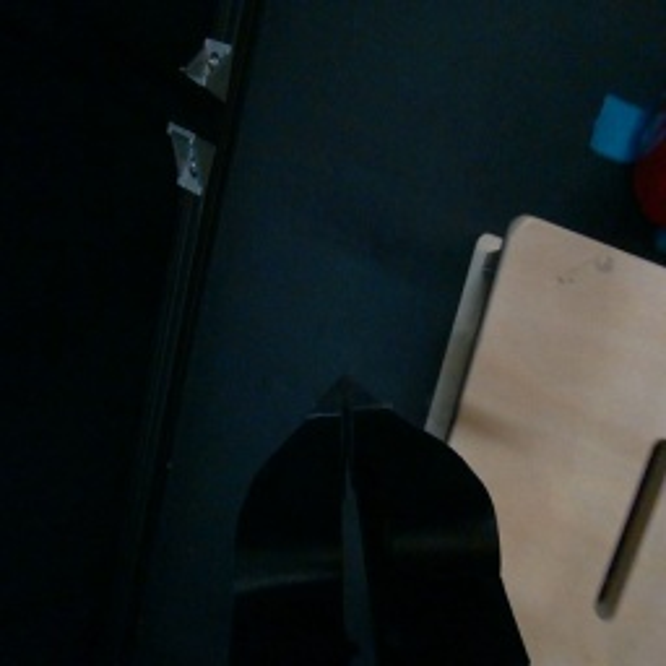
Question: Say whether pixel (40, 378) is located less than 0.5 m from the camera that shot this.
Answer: Yes

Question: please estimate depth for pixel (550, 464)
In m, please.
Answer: 0.166 m

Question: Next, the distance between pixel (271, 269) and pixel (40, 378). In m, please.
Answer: 0.149 m

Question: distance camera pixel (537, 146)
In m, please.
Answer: 0.252 m

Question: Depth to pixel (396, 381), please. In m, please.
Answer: 0.286 m

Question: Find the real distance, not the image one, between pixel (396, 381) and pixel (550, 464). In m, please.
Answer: 0.129 m

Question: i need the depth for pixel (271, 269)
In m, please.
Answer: 0.297 m

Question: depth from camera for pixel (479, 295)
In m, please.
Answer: 0.265 m

